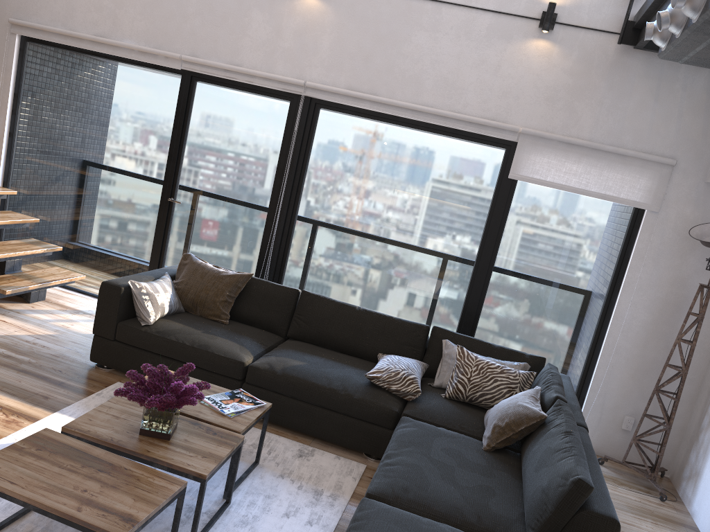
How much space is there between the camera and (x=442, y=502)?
2602 mm

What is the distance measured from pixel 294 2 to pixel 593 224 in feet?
8.96

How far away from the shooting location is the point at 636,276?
14.0 ft

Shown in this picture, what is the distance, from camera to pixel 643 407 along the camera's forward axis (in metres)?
4.38

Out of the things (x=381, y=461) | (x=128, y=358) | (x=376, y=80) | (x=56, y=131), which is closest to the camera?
(x=381, y=461)

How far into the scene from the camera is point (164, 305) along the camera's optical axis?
158 inches

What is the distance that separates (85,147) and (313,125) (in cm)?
203

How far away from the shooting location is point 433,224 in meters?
4.64

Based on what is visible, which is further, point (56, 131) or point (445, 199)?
point (56, 131)

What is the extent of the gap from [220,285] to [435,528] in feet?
8.04

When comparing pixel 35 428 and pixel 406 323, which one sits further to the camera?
pixel 406 323

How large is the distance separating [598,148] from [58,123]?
4351 mm

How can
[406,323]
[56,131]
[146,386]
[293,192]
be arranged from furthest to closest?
[56,131], [293,192], [406,323], [146,386]

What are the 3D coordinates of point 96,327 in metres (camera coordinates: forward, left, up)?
(3.92, 1.65, -0.33)

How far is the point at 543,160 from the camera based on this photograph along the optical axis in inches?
170

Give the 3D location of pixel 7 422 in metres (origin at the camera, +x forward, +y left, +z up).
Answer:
(3.11, 1.76, -0.75)

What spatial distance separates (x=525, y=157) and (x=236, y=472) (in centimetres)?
289

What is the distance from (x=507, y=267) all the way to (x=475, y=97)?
125cm

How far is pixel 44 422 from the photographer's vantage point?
318cm

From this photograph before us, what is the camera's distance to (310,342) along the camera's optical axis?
431 centimetres

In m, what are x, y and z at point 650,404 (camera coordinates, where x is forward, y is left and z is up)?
(4.15, -1.99, -0.87)

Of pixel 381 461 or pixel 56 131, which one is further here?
pixel 56 131

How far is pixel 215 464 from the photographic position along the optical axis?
251cm
